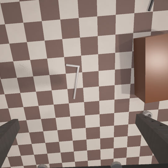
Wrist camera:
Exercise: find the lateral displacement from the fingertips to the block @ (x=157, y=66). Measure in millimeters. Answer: Right: 101 millimeters.
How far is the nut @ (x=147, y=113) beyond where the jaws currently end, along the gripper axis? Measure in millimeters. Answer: 85 millimeters.
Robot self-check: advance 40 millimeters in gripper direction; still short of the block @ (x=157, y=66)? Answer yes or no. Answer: Yes.
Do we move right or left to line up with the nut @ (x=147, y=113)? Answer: Right.
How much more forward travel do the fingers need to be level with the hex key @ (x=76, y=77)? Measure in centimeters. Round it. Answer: 9 centimeters.
